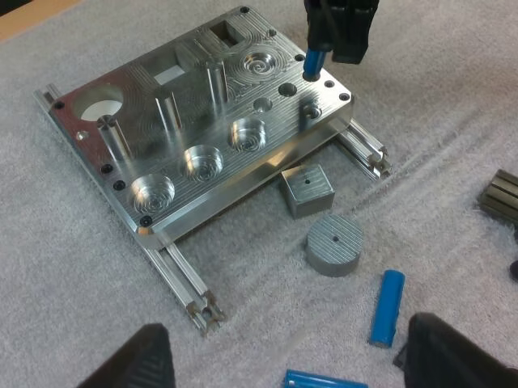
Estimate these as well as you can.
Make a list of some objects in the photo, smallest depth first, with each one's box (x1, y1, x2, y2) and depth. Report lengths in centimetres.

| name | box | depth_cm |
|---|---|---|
| silver metal block | [306, 214, 363, 277] | 42.7 |
| silver metal block | [36, 8, 354, 250] | 45.6 |
| silver metal block | [280, 165, 335, 219] | 45.7 |

